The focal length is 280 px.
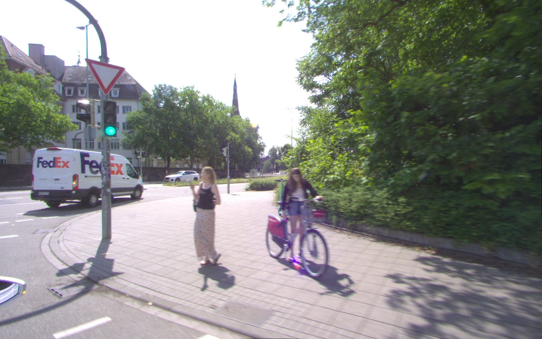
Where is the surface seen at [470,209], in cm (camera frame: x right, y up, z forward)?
(340, -57, 475)

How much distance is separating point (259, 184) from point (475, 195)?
17.9 meters

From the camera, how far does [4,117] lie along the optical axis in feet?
82.1

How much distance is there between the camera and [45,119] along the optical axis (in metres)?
29.4

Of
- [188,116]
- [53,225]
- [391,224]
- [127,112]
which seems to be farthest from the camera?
[127,112]

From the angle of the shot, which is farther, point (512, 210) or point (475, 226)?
point (475, 226)

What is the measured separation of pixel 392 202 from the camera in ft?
19.1

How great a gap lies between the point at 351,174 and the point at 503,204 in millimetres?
3921

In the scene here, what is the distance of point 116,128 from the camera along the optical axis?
21.3ft

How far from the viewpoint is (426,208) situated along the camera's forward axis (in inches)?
210

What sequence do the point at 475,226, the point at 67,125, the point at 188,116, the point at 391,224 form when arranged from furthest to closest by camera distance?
the point at 188,116
the point at 67,125
the point at 391,224
the point at 475,226

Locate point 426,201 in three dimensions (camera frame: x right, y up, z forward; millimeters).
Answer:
(3020, -498, 5396)

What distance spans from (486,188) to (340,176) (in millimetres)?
3665

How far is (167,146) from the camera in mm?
44711

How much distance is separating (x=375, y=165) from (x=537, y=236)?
2993mm

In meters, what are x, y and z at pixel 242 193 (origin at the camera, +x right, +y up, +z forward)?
(-2.13, -1.29, 20.34)

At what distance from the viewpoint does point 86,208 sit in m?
12.2

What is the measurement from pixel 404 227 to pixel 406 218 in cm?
18

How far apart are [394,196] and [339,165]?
135 inches

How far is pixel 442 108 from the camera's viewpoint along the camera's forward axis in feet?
16.9

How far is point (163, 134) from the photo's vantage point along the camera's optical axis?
47.0 meters

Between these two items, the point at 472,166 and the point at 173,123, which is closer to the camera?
the point at 472,166

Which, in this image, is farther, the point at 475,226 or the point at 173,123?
the point at 173,123
